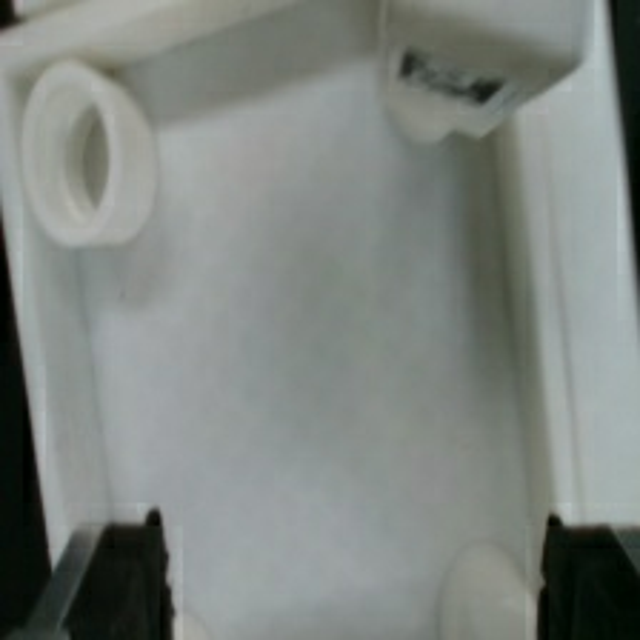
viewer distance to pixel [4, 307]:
17.2 cm.
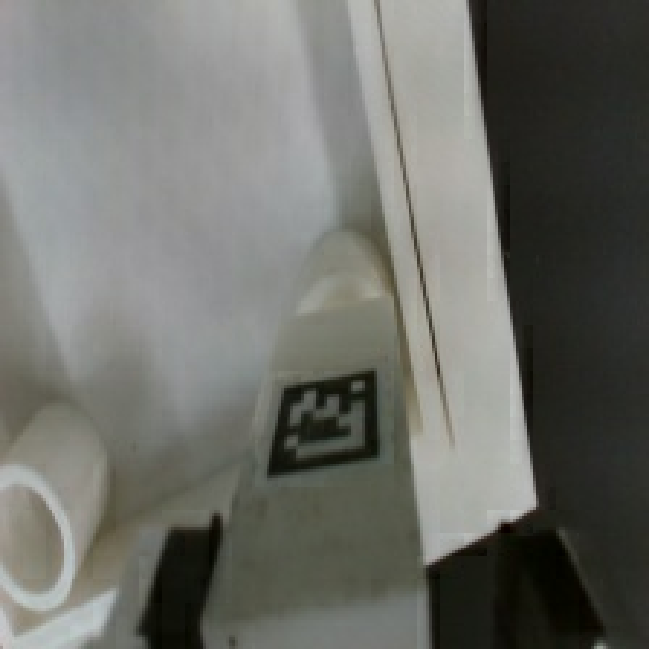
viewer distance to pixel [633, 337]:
16.1 cm.
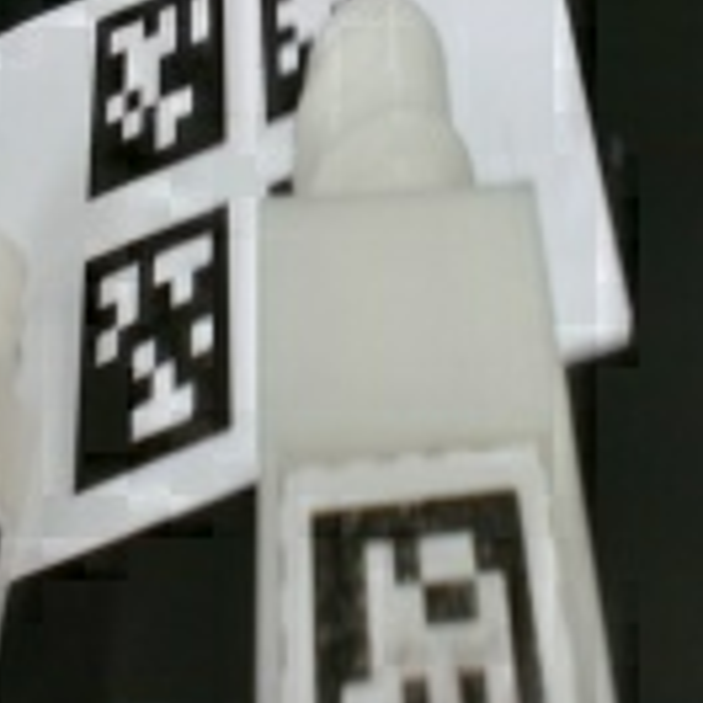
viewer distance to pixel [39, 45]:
31.1 cm.
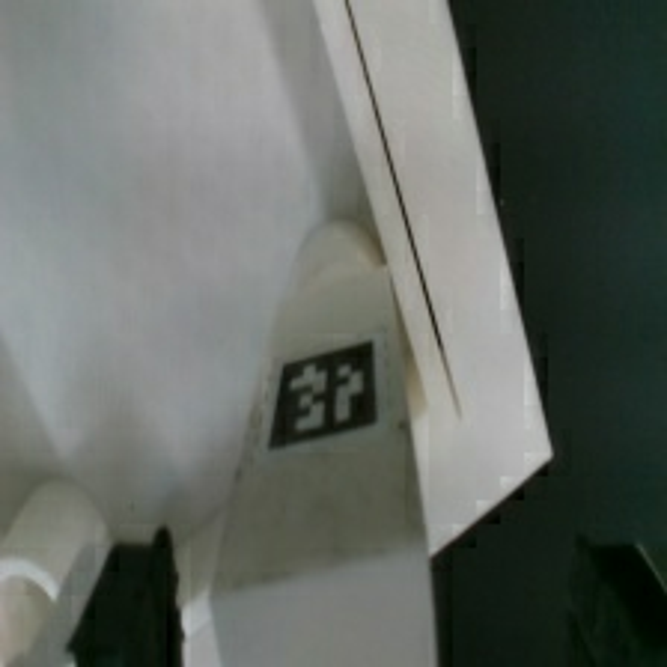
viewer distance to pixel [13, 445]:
16.7 cm.
